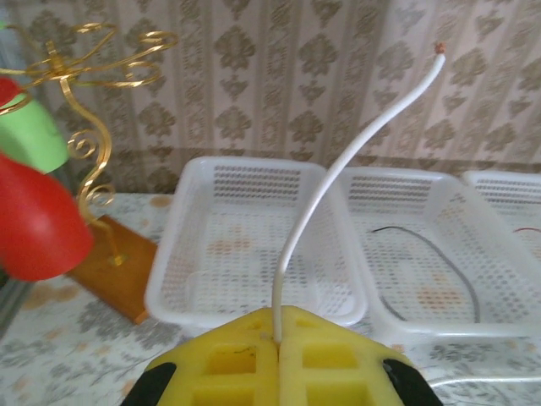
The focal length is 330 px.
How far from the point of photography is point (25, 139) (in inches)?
15.39

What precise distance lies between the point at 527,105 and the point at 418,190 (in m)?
0.276

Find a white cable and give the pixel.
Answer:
(303, 218)

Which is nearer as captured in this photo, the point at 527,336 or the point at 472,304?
the point at 527,336

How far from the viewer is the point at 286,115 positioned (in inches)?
24.63

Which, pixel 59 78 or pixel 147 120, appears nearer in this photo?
pixel 59 78

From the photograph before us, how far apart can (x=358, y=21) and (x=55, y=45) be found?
19.24 inches

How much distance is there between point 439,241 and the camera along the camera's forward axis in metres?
0.644

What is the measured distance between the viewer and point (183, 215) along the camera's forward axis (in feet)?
1.692

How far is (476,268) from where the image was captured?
0.559 metres

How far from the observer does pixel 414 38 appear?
558 mm

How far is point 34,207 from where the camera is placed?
0.281 metres

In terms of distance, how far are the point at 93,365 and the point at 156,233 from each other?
245 millimetres

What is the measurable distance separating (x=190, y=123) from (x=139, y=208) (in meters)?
0.196

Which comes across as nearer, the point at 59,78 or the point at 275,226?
the point at 59,78

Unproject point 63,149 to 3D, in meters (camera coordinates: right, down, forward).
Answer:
(-0.290, -0.075, 0.452)

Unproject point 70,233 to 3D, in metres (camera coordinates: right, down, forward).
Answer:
(-0.193, 0.029, 0.311)

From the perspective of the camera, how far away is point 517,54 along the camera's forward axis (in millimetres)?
588
